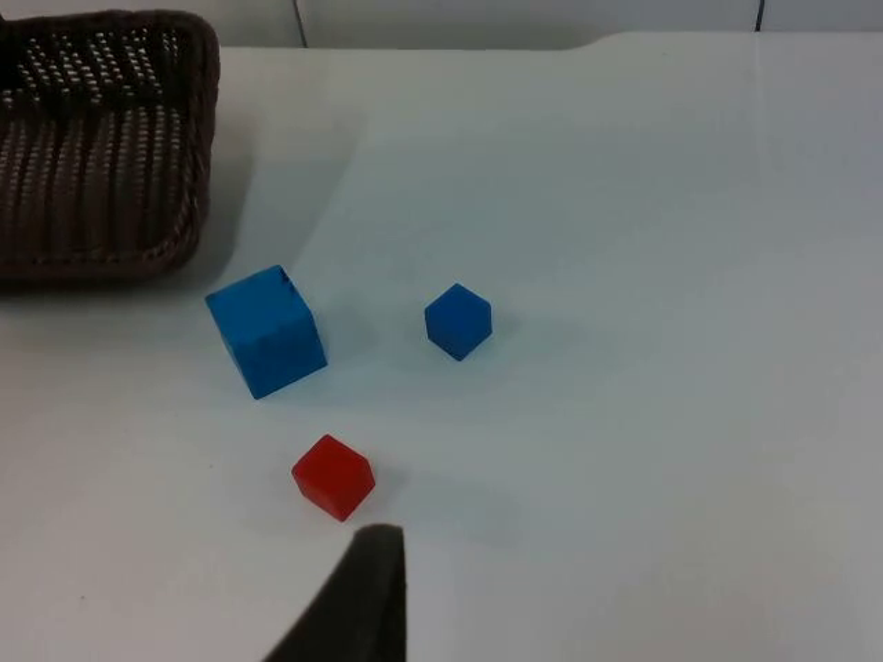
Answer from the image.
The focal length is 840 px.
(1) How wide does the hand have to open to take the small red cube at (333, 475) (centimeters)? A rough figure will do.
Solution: 4 cm.
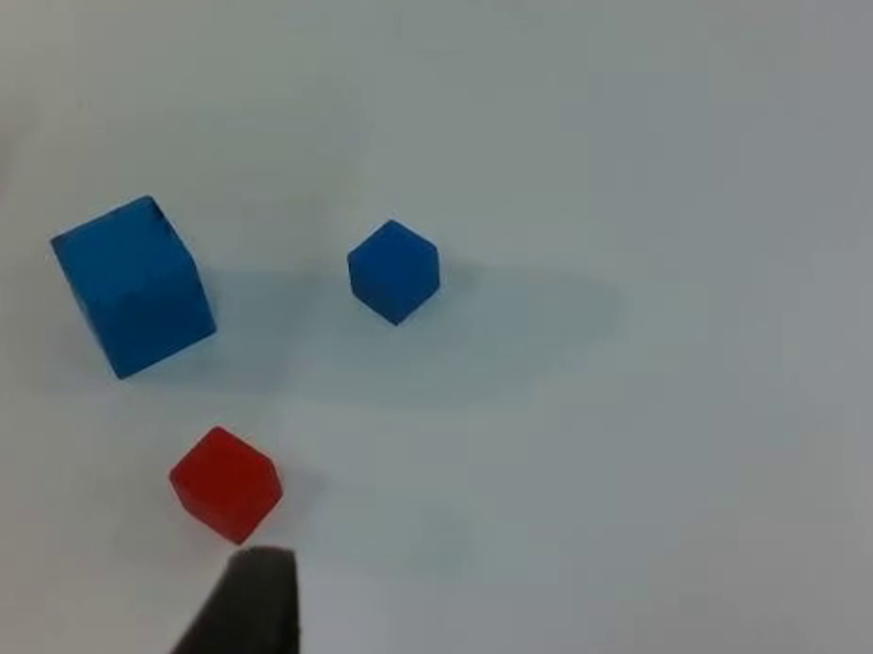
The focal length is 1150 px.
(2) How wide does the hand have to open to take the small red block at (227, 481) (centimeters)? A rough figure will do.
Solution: 4 cm.
